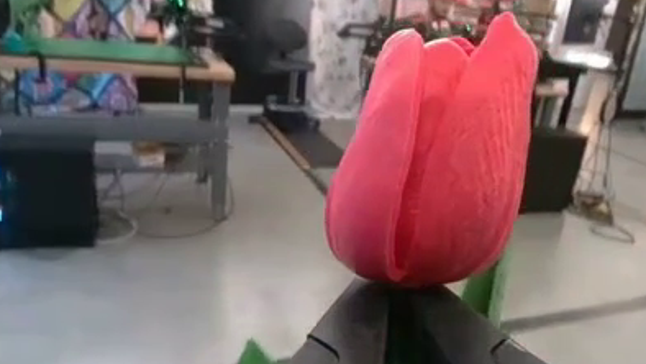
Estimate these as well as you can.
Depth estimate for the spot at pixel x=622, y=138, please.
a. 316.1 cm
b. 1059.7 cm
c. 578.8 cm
c
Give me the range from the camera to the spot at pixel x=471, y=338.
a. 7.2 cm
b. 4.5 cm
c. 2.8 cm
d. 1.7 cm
a
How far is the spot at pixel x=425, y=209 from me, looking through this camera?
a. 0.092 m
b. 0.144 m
a
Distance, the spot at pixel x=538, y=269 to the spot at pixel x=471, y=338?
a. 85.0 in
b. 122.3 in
b
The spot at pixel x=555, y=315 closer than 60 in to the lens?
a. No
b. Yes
a
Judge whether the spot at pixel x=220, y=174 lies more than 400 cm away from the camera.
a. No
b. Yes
a
